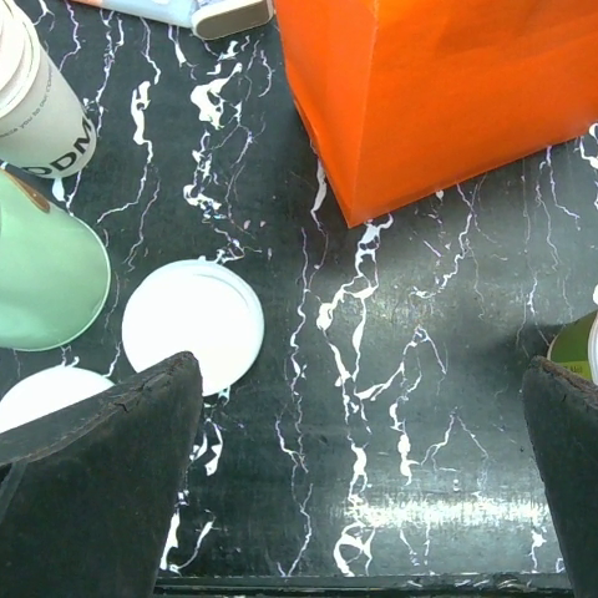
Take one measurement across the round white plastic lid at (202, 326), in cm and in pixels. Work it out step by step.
Actual size ~ 9.2 cm
Endpoints: (130, 300), (259, 347)
Size in pixels = sqrt((259 - 130)**2 + (347 - 300)**2) = 137 px
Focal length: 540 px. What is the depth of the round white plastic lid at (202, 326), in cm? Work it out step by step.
Depth = focal length * actual size / size in pixels = 540 * 9.2 / 137 = 36.3 cm
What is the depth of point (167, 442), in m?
0.13
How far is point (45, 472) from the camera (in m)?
0.08
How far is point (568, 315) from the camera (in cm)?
41.5
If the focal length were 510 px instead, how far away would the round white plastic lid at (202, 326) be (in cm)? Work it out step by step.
Depth = focal length * actual size / size in pixels = 510 * 9.2 / 137 = 34.2 cm
